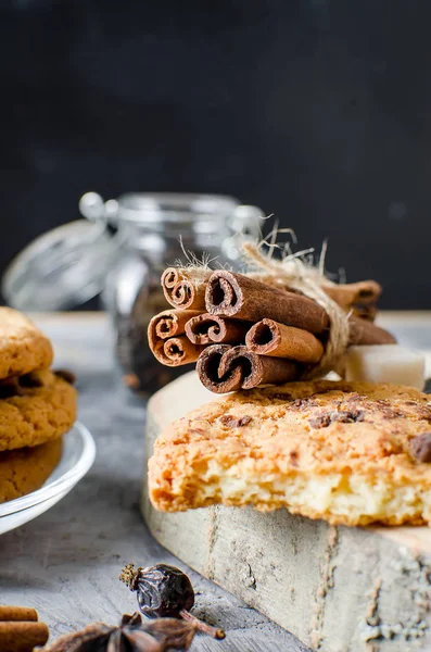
Estimate the physical length of the star anise from the picture. Round it. Reply in plain English. Answer: Looks like 4cm.
Find the distance between the bundle of cinnamon stick at x=252, y=326 and the camera. Round it. Reply in plain English. Answer: Depth: 30cm.
Need the closer of the twine string tied around cinnamon and the star anise to the camera. Reply in plain English. Answer: Closer: the star anise
